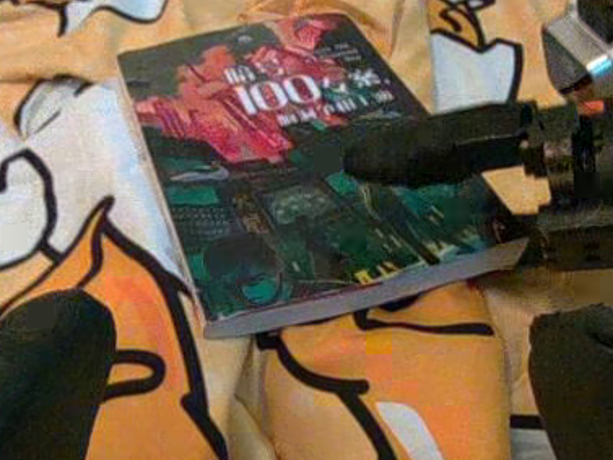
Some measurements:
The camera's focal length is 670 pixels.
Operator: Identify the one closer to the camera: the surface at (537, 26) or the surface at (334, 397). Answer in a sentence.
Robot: Checking the surface at (537, 26) against the surface at (334, 397), the one with less depth is the surface at (334, 397).
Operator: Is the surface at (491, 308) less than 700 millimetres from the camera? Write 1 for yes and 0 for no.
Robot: 1
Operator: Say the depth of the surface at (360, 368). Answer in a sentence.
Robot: The photo places the surface at (360, 368) at a depth of 258 millimetres.
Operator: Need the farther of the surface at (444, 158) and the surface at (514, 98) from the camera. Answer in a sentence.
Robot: Between the surface at (444, 158) and the surface at (514, 98), the one lying at greater depth is the surface at (514, 98).
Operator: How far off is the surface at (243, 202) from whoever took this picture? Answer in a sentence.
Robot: The surface at (243, 202) sits 297 millimetres from the camera.
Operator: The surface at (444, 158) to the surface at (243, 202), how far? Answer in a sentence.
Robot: The Euclidean distance from the surface at (444, 158) to the surface at (243, 202) measures 89 millimetres.
